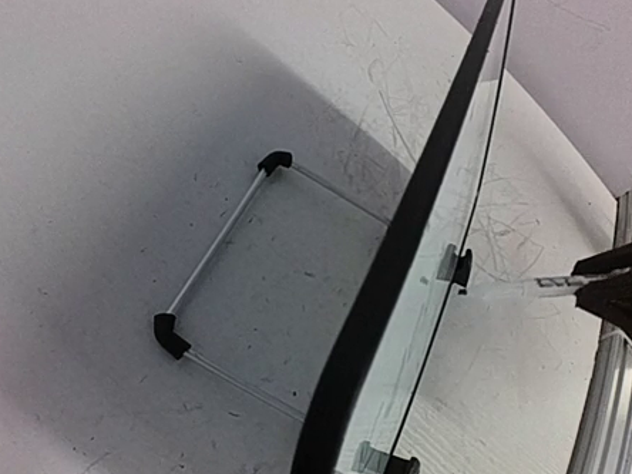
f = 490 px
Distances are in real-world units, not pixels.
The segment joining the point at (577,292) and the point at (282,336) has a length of 0.17 metres.
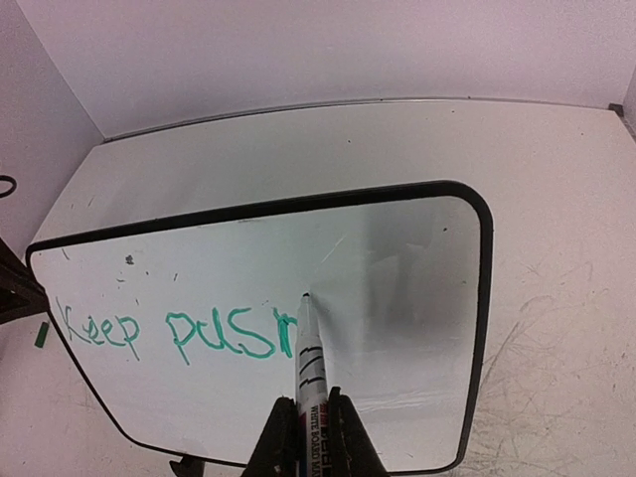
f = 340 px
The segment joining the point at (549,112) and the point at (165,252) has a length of 0.55 metres.
